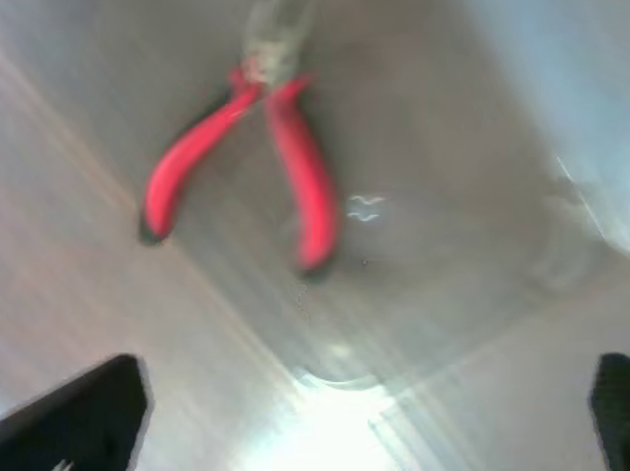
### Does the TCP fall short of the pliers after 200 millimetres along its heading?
Nope.

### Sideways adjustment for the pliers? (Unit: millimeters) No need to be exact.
left 40

